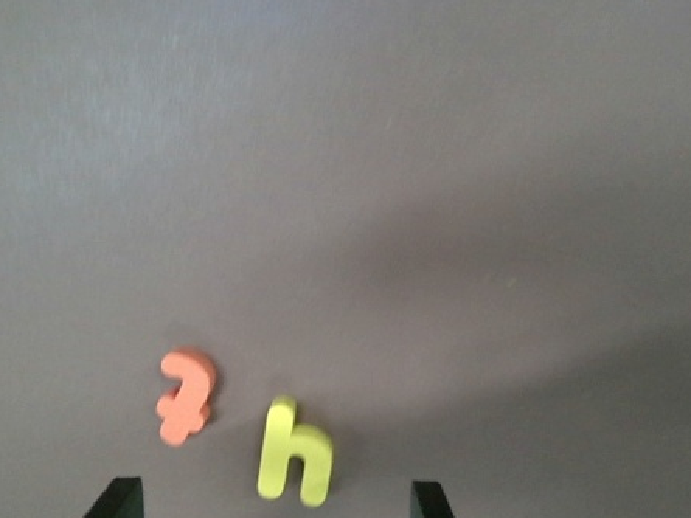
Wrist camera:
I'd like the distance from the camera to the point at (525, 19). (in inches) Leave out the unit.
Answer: 6.9
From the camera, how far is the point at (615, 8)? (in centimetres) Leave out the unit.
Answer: 17.4
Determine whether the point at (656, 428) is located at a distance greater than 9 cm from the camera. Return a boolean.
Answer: True
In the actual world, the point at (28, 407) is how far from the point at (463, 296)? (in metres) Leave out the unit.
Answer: 0.152
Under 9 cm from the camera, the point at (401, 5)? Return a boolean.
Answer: False
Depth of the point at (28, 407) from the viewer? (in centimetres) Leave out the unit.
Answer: 20.1
